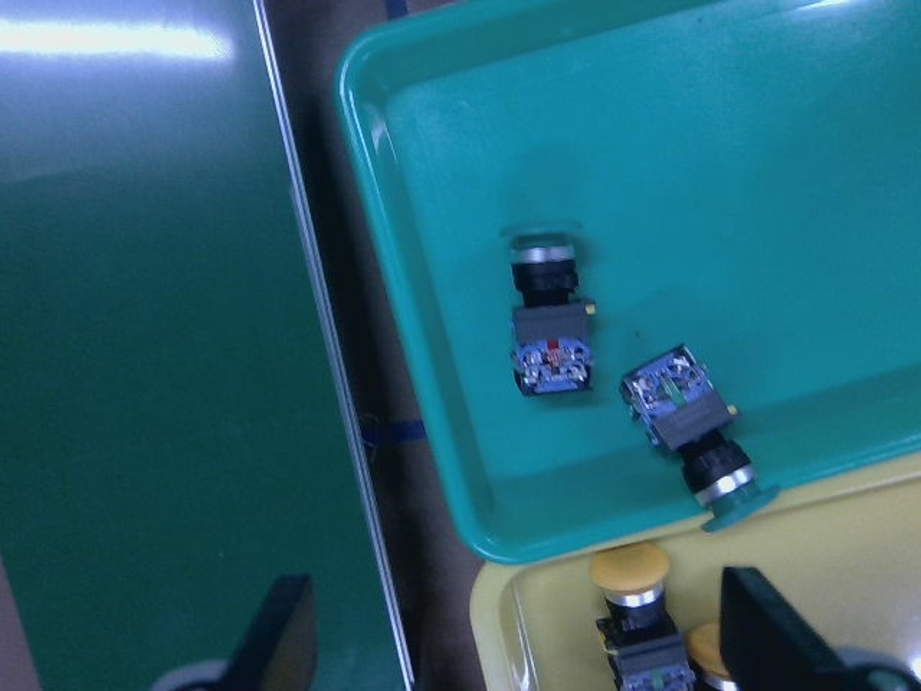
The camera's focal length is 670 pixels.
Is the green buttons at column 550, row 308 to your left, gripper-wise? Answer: no
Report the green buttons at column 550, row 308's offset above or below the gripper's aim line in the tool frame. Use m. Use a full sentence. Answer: For the arm to point straight at the green buttons at column 550, row 308, its up/down shift in the end effector's frame is 0.058 metres up.
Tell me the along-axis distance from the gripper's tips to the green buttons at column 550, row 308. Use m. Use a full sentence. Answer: Measured along the approach axis, the fingertips are short of the green buttons at column 550, row 308 by 0.148 metres.
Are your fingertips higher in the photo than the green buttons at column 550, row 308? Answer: No.
